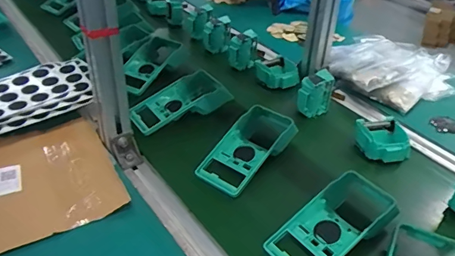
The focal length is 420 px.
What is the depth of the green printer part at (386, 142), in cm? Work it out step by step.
Opposite edges: (355, 139), (409, 139)
Physical size: about 9.2 cm
Size in the image = 409 - 355 = 54 px
Depth = focal length * physical size / size in the image = 420 * 9.2 / 54 = 71.6 cm
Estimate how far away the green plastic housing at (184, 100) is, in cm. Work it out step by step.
Opposite edges: (138, 129), (218, 81)
Physical size: about 17.2 cm
Size in the image = sqrt((218 - 138)^2 + (129 - 81)^2) = 93 px
Depth = focal length * physical size / size in the image = 420 * 17.2 / 93 = 77.7 cm
